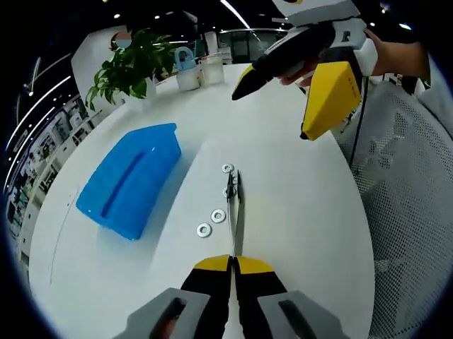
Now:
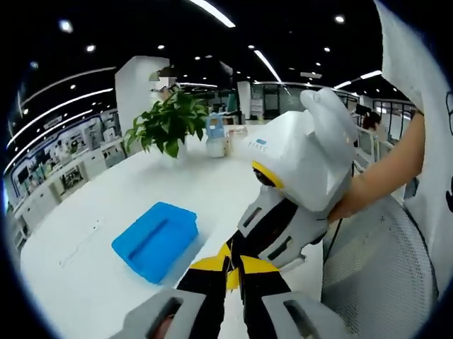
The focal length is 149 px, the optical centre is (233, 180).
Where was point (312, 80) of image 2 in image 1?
[284, 25]
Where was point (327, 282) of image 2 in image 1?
[359, 188]
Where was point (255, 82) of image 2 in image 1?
[221, 31]
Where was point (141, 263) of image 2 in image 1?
[117, 216]
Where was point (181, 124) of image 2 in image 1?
[147, 62]
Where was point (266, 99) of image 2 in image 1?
[234, 47]
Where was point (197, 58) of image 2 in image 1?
[156, 17]
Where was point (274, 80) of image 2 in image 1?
[243, 27]
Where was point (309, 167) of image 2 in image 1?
out of view
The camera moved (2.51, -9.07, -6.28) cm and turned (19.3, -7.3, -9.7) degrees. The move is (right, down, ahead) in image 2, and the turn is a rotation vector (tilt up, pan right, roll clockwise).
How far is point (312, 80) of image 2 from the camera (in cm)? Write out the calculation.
Match in image 1: (284, 25)
Lens distortion: too large to triangulate
Depth ≈ 410.2 cm
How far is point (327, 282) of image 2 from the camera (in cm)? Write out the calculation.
Match in image 1: (359, 188)
Lens distortion: too large to triangulate
Depth ≈ 17.9 cm
